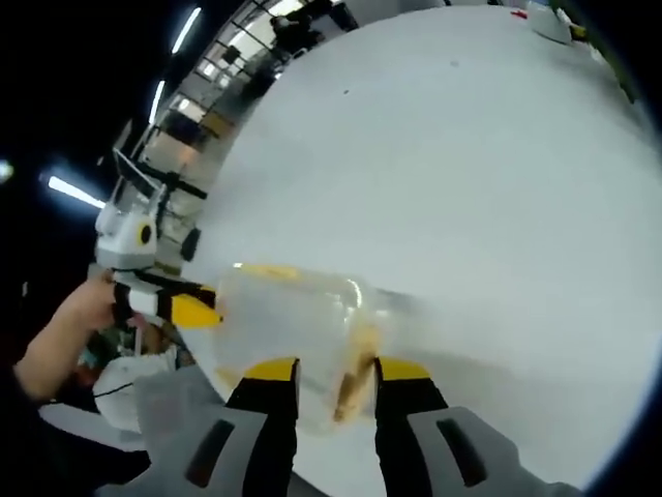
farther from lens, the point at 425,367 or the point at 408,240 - The point at 408,240.
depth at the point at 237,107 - 325.0 centimeters.
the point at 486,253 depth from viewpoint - 14.3 centimeters.
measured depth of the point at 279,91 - 58.9 centimeters.
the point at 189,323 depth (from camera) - 15.9 centimeters.
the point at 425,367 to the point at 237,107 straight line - 473.8 centimeters.
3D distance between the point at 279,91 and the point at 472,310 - 81.5 centimeters.
